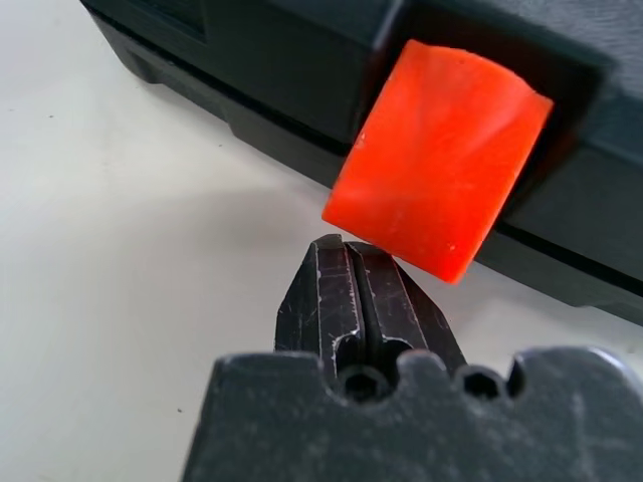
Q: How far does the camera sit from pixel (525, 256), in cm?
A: roughly 9.3 centimetres
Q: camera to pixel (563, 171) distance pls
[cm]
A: roughly 7.0 centimetres
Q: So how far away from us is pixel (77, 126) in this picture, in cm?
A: roughly 12.8 centimetres
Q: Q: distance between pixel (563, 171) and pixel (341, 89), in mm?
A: roughly 43 millimetres
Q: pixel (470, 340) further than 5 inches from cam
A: no
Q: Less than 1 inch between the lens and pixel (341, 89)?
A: no
